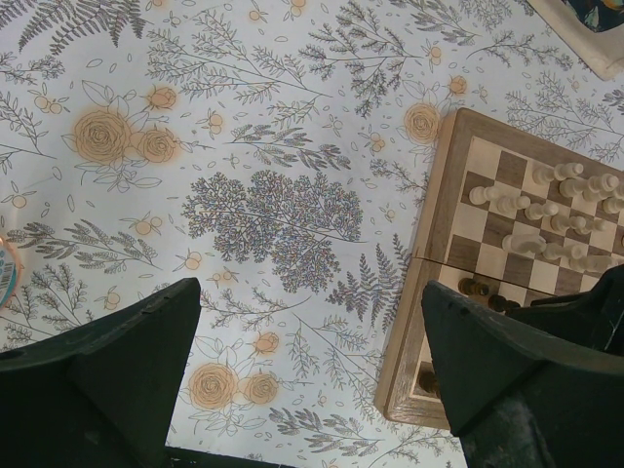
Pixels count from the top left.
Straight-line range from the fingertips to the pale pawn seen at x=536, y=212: 292 millimetres.
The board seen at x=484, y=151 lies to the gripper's right.
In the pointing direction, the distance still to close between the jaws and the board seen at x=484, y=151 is 206 millimetres.
